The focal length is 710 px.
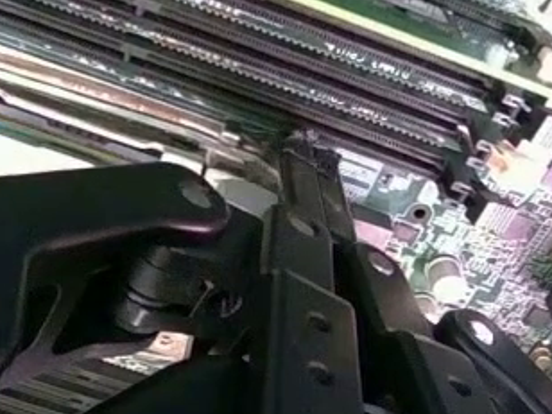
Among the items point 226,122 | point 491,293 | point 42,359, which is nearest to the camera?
point 42,359

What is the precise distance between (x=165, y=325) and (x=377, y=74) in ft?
0.228

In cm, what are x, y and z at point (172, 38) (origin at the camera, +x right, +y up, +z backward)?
(-2.1, 3.4, -14.3)

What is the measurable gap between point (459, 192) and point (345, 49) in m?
0.037

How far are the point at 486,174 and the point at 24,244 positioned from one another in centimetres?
9.3

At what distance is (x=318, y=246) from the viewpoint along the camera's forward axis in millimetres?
116

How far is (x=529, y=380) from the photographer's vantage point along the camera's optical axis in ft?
0.368

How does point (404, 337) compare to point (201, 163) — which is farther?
point (201, 163)

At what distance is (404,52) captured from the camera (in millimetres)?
142

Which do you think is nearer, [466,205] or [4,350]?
[4,350]

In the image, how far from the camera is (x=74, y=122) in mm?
152

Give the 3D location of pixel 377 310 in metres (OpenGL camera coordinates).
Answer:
(0.015, -0.016, -0.110)

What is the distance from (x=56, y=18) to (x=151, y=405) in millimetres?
93

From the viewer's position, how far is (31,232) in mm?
87

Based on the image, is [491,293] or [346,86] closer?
[346,86]

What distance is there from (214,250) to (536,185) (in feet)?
0.274

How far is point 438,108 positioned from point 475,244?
39mm

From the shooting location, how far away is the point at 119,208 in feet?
0.329

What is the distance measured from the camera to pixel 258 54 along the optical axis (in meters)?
0.144

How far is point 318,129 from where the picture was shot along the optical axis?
5.98 inches

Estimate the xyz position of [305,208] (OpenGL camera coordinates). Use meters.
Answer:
(0.005, 0.000, -0.128)

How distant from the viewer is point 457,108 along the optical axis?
0.147 metres

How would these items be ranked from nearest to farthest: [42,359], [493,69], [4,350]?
[4,350] < [42,359] < [493,69]
